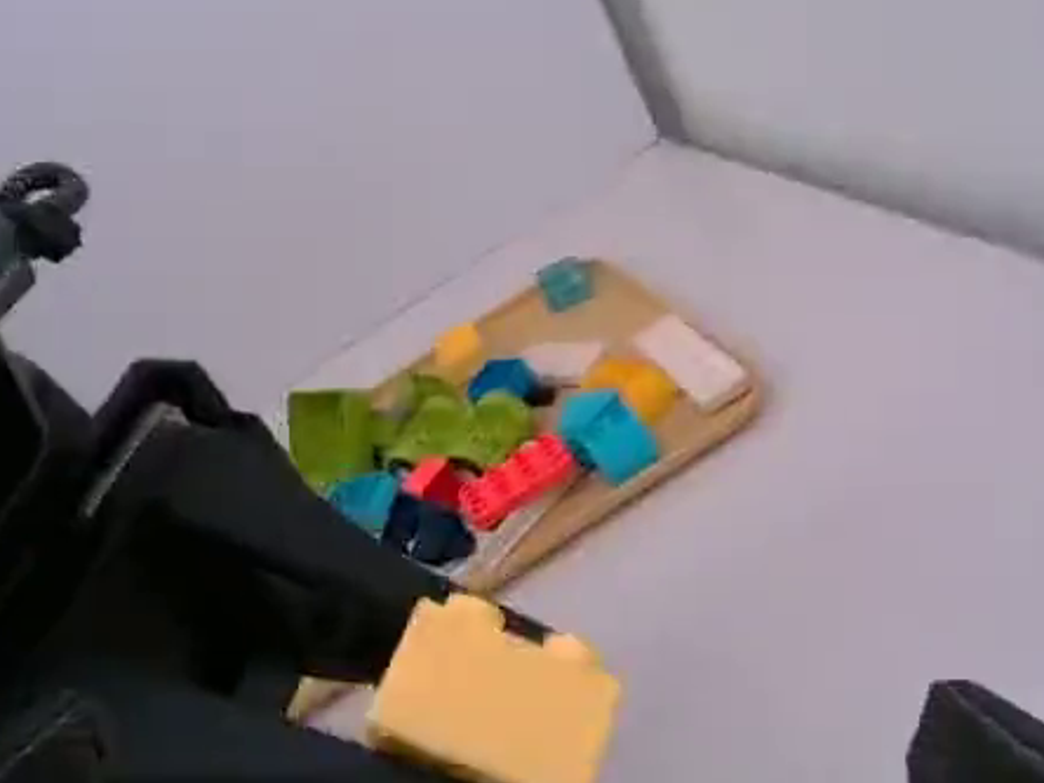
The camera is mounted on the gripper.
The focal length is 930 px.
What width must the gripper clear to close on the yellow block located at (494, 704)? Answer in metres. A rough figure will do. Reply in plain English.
From the image, the width of the yellow block located at (494, 704) is estimated at 0.02 m.
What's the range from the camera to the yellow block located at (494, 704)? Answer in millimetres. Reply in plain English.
The yellow block located at (494, 704) is at a depth of 129 mm.
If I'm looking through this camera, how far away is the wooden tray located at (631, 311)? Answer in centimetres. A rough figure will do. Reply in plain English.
The camera is separated from the wooden tray located at (631, 311) by 63 cm.
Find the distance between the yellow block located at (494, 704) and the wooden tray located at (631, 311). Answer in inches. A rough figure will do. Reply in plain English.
Taking depth into account, the yellow block located at (494, 704) and the wooden tray located at (631, 311) are 21 in apart.
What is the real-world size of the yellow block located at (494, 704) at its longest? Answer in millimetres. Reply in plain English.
In the real world, the longest dimension of the yellow block located at (494, 704) is about 33 mm.
